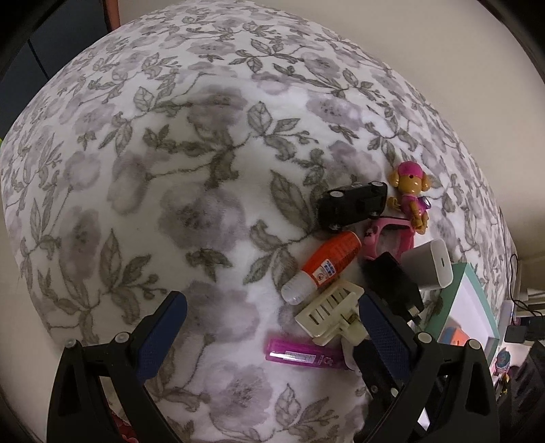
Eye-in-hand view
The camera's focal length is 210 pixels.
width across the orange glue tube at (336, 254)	2.4 centimetres
